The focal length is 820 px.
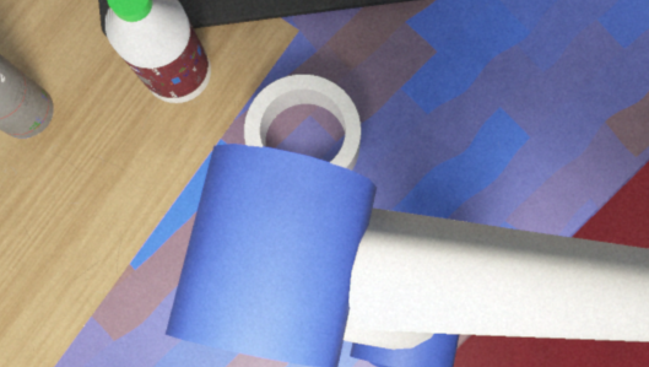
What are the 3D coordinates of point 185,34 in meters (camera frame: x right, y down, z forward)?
(-0.112, -0.121, 0.681)

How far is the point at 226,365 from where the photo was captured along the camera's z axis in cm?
74.3

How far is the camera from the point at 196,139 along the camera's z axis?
2.564 ft

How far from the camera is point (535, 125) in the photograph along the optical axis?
773 millimetres

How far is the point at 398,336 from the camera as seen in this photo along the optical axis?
51.2cm

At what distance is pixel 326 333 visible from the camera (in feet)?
1.13

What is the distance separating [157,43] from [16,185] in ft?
0.73

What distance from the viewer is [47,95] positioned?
777 mm

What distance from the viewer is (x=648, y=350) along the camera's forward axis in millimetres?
1460

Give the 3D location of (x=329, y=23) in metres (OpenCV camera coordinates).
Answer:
(0.005, -0.154, 0.798)

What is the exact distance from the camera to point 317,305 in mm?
339

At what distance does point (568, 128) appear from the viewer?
771 mm

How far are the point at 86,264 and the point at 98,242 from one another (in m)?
0.02

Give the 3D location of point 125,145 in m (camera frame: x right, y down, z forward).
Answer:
(-0.184, -0.035, 0.783)
